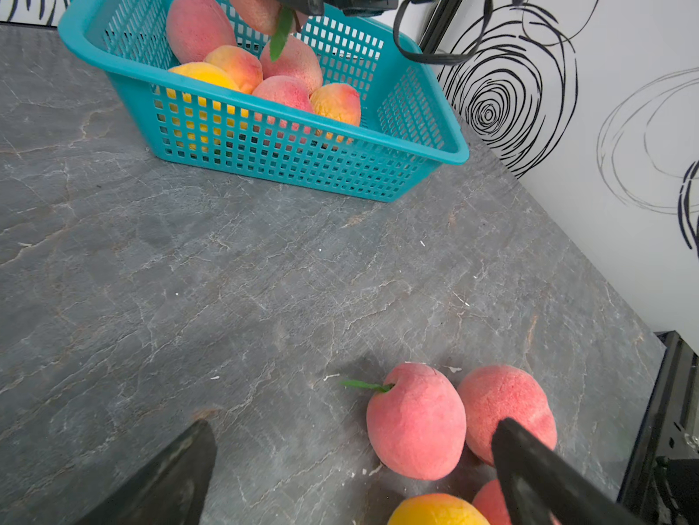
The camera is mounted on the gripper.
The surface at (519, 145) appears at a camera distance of sixty-two centimetres.
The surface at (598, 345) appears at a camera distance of forty-two centimetres.
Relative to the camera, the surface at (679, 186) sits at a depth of forty-six centimetres.
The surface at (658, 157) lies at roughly forty-seven centimetres from the camera.
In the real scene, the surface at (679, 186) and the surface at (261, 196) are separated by sixty-four centimetres, point to point.
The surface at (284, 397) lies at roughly twenty-three centimetres from the camera.
